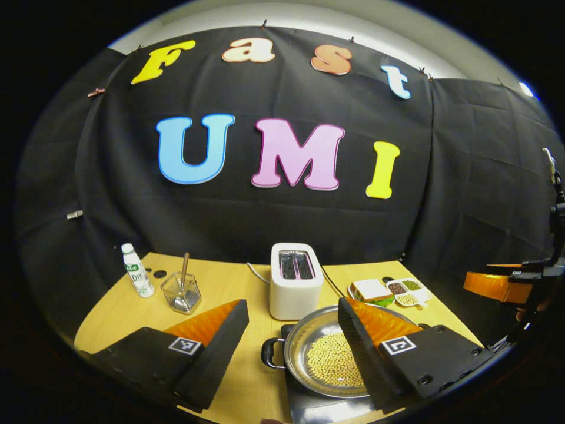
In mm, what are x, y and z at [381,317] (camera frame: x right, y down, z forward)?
(64, 80, 95)

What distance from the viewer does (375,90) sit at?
65.5 cm

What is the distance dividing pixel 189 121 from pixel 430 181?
1.228m

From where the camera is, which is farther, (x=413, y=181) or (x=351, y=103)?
(x=413, y=181)

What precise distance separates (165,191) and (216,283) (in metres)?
0.479

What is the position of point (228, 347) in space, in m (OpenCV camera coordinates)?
(-0.037, 0.096, 0.087)

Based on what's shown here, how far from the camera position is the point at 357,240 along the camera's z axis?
88.6 centimetres

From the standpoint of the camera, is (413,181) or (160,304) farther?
(413,181)

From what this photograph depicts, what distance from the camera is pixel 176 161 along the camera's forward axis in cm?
66.9

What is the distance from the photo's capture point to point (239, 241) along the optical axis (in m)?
0.833

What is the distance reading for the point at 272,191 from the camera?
0.778 m

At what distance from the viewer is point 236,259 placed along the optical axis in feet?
2.825

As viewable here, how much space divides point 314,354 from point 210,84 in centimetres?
101.3

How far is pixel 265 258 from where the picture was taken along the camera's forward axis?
0.876 meters

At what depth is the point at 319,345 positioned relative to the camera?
0.868 feet

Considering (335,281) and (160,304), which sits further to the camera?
(335,281)

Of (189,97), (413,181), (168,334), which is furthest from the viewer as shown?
(413,181)

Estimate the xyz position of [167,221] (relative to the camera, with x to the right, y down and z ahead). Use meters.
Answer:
(-0.516, 0.043, 0.739)

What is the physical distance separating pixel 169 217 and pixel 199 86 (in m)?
0.658

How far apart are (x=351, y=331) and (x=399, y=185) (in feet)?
3.058

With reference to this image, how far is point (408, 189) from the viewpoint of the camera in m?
0.829

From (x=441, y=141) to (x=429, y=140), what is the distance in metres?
0.079

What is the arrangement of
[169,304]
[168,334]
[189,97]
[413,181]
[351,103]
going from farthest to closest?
[413,181], [351,103], [189,97], [169,304], [168,334]
